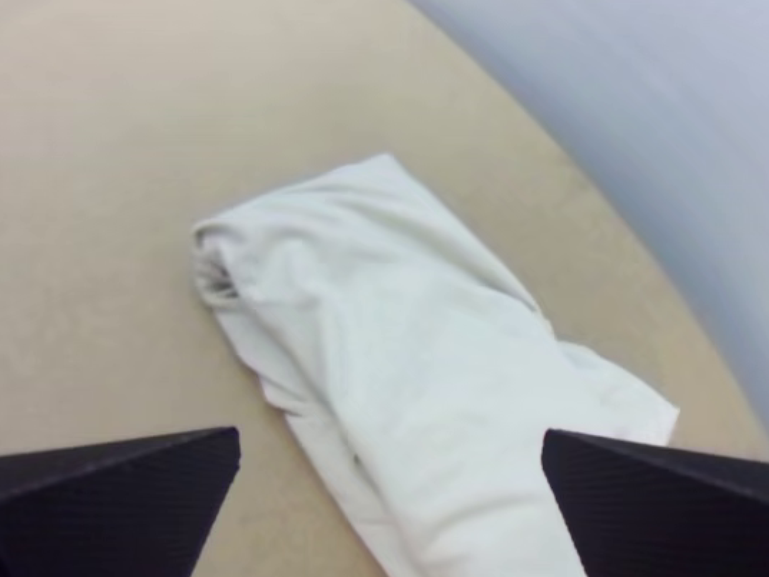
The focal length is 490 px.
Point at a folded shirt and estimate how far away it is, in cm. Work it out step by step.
Position in the image: (407, 377)
Endpoints: (339, 508), (558, 339)
Apparent size = √((558 − 339)² + (508 − 339)²) = 277 px
True size ≈ 13.6 cm
Distance from the camera = focal length × true size / apparent size = 490 × 13.6 / 277 = 24.1 cm
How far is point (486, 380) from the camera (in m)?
0.224
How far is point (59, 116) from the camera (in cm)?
26.3
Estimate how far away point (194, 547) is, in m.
0.083
